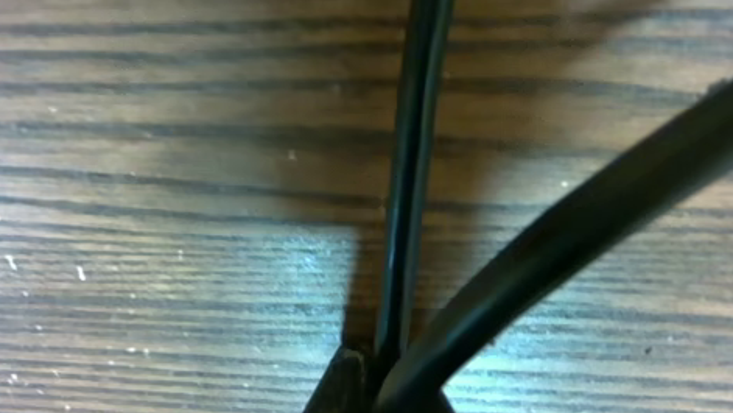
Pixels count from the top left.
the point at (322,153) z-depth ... 3 inches
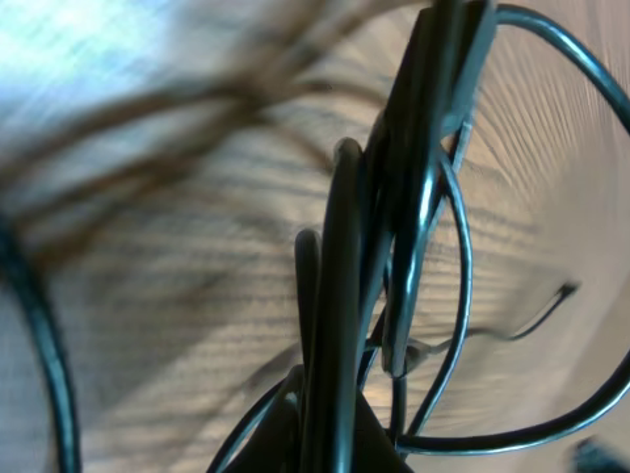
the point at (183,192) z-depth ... 4 inches
